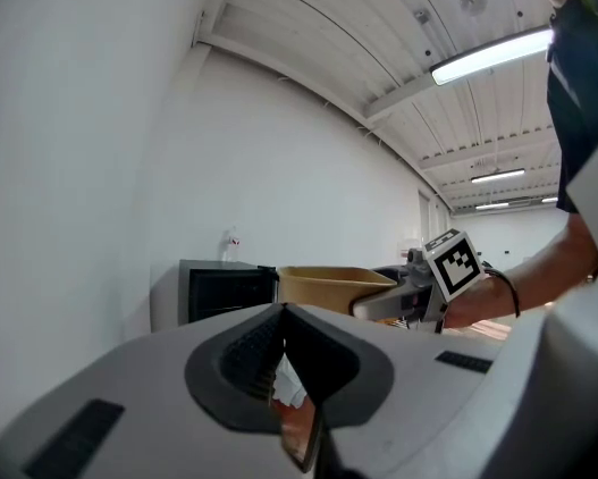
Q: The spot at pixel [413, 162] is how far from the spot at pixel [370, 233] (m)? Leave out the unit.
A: 1.82
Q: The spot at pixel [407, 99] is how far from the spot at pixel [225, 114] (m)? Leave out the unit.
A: 1.79
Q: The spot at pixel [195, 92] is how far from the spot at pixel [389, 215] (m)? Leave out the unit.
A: 2.53
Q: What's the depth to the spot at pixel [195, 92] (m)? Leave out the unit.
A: 0.81
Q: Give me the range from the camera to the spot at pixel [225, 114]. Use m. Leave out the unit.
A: 0.95
